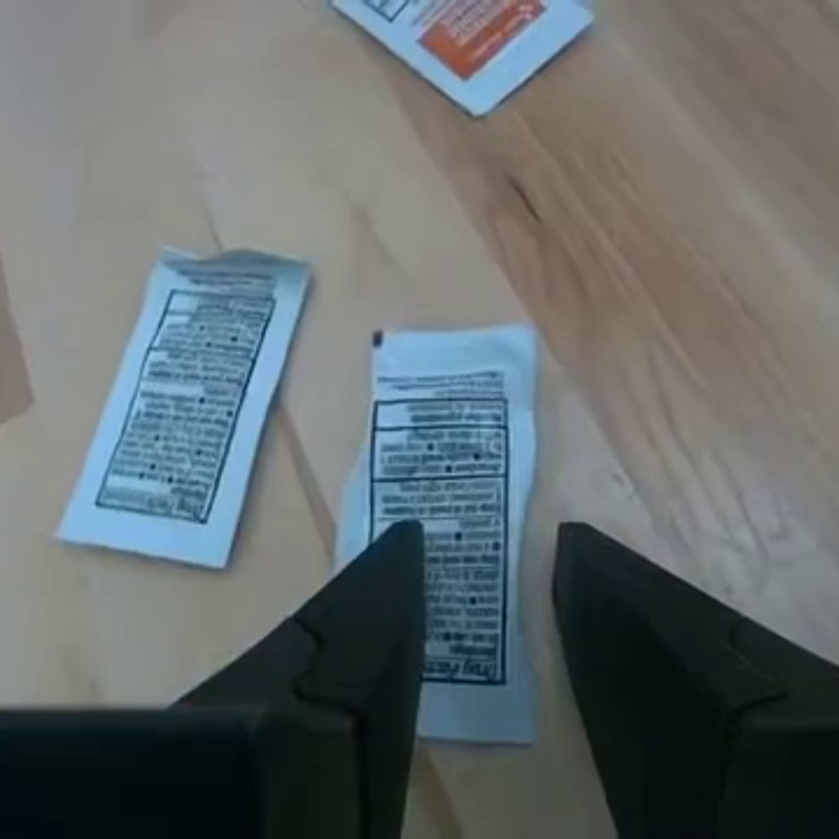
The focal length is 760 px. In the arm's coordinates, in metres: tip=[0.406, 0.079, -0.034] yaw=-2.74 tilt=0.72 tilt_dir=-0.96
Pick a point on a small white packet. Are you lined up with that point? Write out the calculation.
Small white packet: at (164, 485)
Where the gripper would land if lowered straight down: (497, 550)
Gap right in the image: about -0.040 m
Gap up in the image: about 0.005 m
Image right, in the arm's axes = (cos(yaw), sin(yaw)) = (cos(-2.74), sin(-2.74)) = (-0.920, -0.391)
Image up, in the arm's axes = (-sin(yaw), cos(yaw)) = (0.391, -0.920)
Move = gap right * image right + gap up * image up = -0.040 * (-0.920, -0.391) + 0.005 * (0.391, -0.920) = (0.039, 0.011) m
Goal = tip + move = (0.406, 0.079) + (0.039, 0.011) = (0.445, 0.090) m
Distance to move = sqrt(0.039^2 + 0.011^2) = 0.041 m
Lined up (within 0.02 m)? 0.041 >= 0.02, so no
